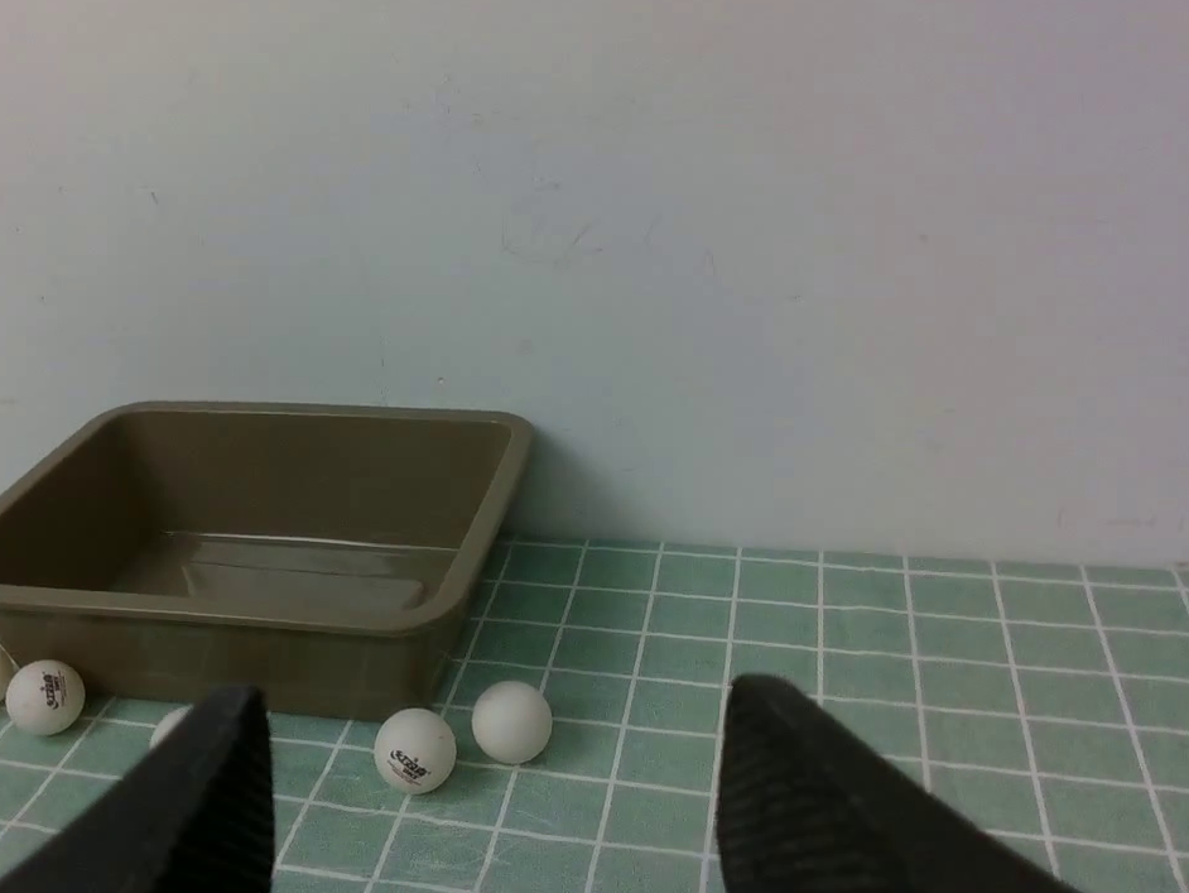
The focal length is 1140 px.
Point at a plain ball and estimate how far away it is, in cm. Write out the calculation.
Position in the image: (511, 720)
Opposite edges: (512, 681), (512, 763)
Size in the image = 763 - 681 = 82 px
True size ≈ 4.0 cm
Distance from the camera = focal length * true size / size in the image = 1140 * 4.0 / 82 = 55.6 cm
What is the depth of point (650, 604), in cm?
68.9
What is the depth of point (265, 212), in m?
0.702
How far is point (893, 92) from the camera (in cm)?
58.2
